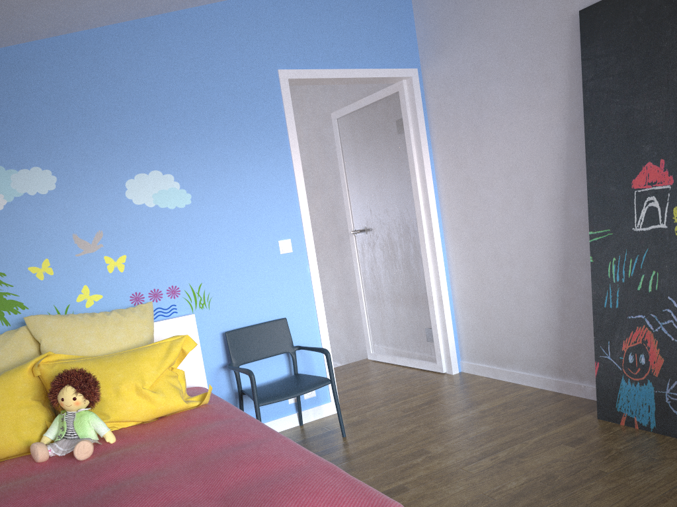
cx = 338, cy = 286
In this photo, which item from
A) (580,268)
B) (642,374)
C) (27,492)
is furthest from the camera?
(580,268)

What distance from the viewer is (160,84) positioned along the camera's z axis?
3.15 m

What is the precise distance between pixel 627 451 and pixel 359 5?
9.85ft

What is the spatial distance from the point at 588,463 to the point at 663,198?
1.20 m

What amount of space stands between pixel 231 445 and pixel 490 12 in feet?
9.21

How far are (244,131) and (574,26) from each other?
1829 mm

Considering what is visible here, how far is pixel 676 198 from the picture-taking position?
8.24 feet

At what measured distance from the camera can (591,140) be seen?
9.35 ft

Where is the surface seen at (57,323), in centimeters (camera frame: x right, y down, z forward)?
(-128, 17, 267)

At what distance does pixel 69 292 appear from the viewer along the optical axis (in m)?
2.95

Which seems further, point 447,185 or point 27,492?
point 447,185

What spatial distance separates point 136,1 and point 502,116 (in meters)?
2.07

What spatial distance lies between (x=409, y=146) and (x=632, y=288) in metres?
1.86

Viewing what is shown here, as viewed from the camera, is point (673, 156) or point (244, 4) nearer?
point (673, 156)

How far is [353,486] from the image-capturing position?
64.6 inches

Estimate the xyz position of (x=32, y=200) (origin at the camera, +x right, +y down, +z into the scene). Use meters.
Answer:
(-1.50, -0.42, 2.87)

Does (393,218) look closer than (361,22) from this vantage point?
No

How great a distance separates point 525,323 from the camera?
3.58m

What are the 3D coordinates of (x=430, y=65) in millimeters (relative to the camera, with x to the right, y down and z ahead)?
(609, -1470, 3894)

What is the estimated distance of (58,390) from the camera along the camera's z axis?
87.0 inches

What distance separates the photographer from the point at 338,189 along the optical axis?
524 centimetres

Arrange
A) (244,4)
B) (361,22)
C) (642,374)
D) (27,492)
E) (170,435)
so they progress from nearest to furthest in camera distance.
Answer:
(27,492) → (170,435) → (642,374) → (244,4) → (361,22)

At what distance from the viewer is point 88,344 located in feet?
8.70
